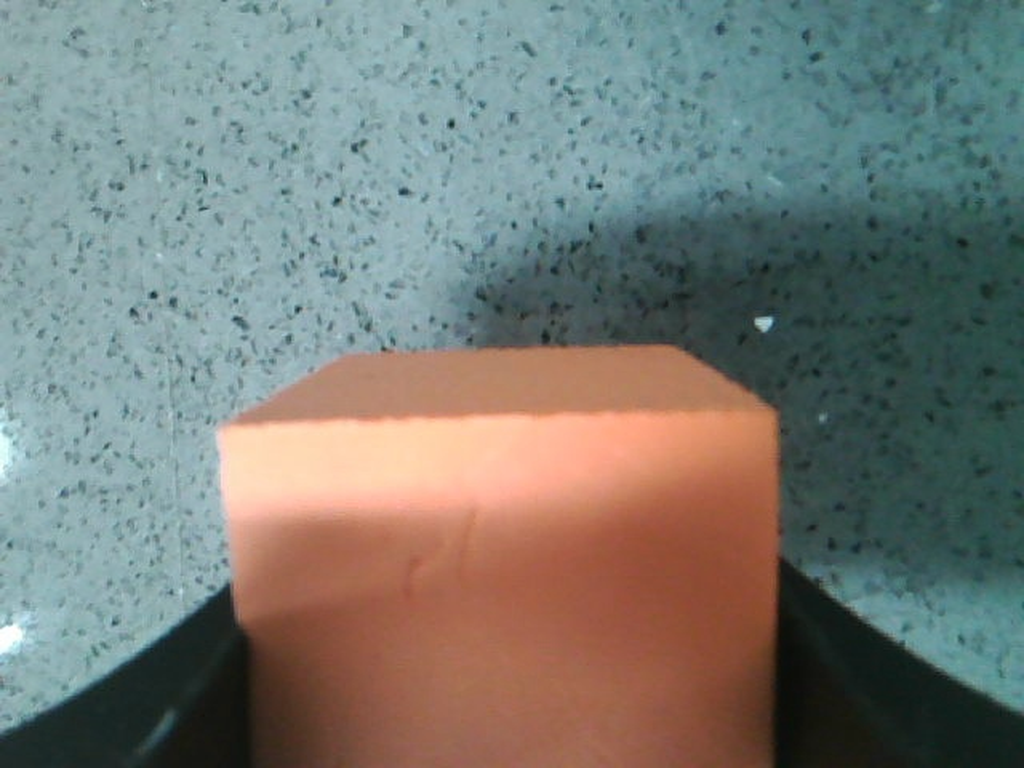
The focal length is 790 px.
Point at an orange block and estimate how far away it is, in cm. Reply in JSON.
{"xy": [506, 552], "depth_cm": 8.5}
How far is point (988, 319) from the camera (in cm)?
15.2
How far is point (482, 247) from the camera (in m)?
0.169
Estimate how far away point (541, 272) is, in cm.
16.7
